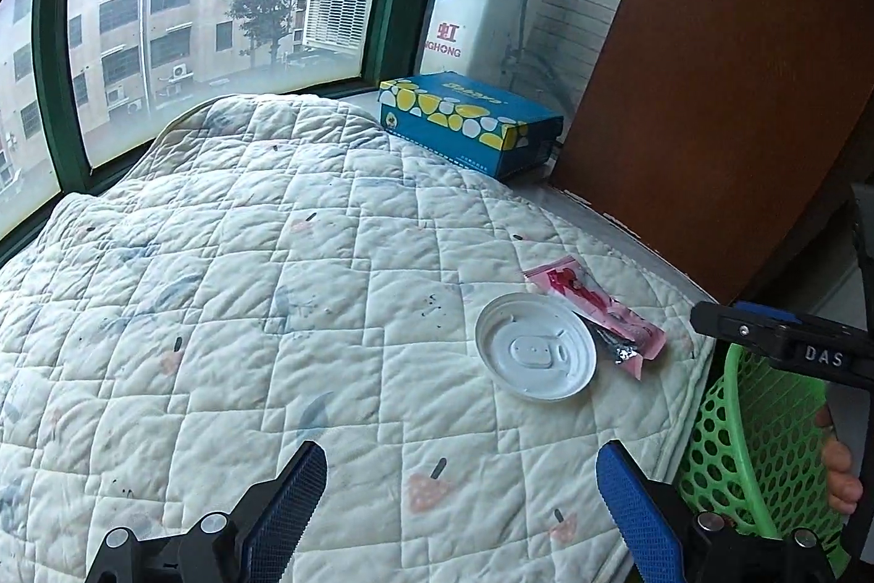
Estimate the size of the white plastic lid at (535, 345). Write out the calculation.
Actual size ≈ 9.5 cm
Edges: (502, 296), (570, 396)
Apparent size = √((570 - 502)² + (396 - 296)²) = 121 px
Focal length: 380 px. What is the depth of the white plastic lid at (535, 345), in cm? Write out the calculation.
Distance from the camera = focal length × actual size / apparent size = 380 × 9.5 / 121 = 29.8 cm
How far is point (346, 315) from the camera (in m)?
0.282
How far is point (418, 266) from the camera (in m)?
0.329
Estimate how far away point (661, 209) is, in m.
0.403
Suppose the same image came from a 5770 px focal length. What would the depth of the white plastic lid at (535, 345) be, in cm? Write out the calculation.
Distance from the camera = focal length × actual size / apparent size = 5770 × 9.5 / 121 = 453.0 cm
